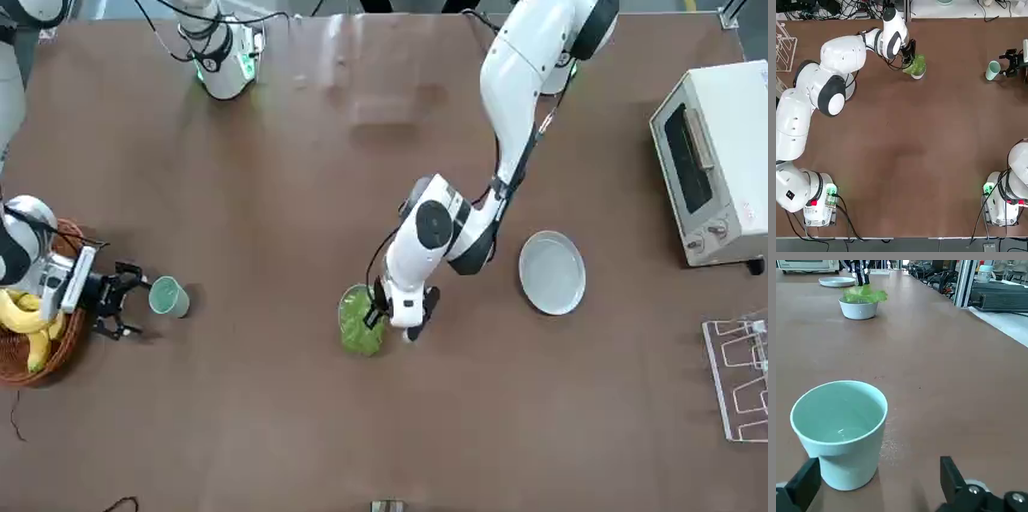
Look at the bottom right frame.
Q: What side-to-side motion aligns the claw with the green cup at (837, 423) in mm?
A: left by 51 millimetres
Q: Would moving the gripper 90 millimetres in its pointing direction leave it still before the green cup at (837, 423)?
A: no
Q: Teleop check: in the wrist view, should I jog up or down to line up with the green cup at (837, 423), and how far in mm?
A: up by 8 millimetres
